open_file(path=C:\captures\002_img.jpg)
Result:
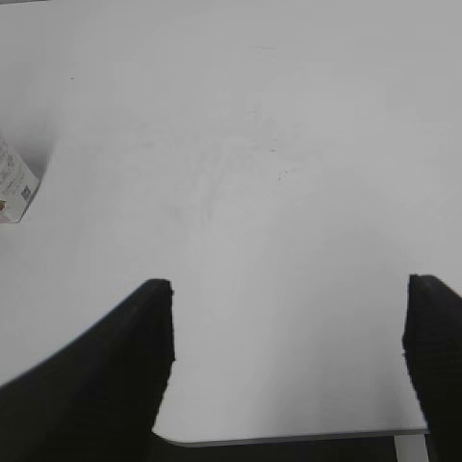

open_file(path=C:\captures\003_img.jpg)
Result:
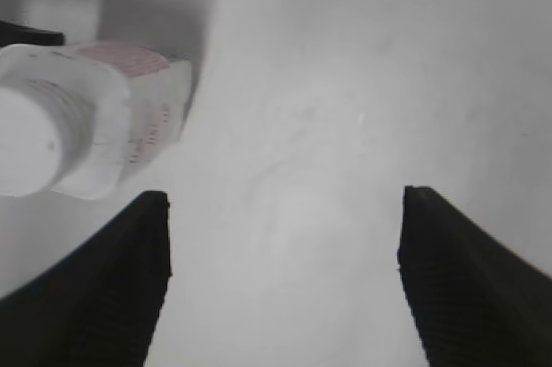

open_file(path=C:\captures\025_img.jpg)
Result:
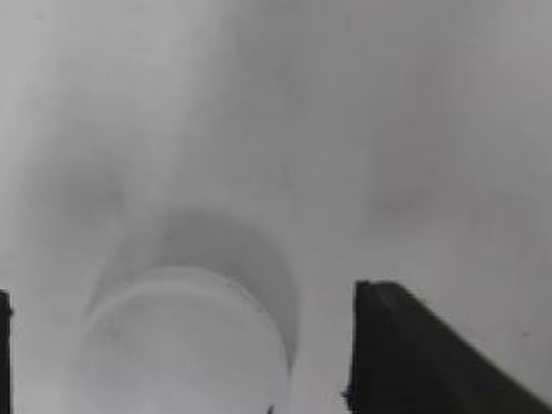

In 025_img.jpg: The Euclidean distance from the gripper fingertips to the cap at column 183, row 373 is 2cm.
